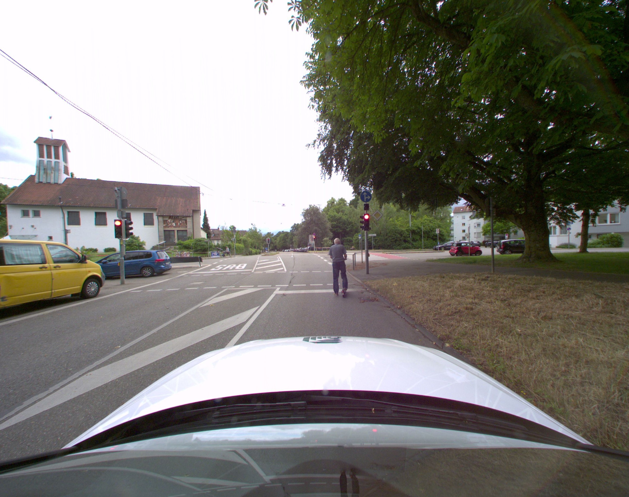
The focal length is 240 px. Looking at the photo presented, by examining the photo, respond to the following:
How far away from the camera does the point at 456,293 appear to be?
18.3 feet

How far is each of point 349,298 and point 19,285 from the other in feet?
27.9

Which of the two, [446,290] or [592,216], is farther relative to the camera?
[592,216]

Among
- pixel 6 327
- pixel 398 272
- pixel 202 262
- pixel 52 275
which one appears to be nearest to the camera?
pixel 6 327

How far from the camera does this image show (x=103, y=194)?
135 feet

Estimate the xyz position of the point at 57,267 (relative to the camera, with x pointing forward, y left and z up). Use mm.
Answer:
(6906, 7679, -589)

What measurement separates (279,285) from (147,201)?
45808 millimetres

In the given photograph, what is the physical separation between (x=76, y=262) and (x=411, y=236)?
1698 inches

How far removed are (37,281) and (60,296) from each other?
877 millimetres

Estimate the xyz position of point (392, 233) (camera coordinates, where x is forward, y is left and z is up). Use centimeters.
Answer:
(4198, -1305, 240)

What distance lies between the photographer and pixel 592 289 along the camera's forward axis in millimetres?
4894

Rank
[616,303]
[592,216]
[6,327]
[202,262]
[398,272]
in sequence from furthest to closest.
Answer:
[202,262] → [592,216] → [398,272] → [6,327] → [616,303]

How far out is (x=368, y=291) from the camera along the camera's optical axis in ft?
26.1

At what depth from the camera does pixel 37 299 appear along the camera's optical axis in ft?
20.8

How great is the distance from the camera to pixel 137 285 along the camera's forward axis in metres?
10.9

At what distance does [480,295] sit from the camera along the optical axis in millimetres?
5114

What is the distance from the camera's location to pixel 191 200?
46.4 meters

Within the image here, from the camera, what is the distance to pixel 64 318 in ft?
18.2

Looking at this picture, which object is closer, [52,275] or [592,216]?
[52,275]

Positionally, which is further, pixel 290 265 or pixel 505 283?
pixel 290 265

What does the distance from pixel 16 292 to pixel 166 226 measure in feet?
135

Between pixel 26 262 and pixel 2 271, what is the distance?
0.67 m

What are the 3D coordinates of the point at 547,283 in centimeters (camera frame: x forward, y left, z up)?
(591, -575, -91)
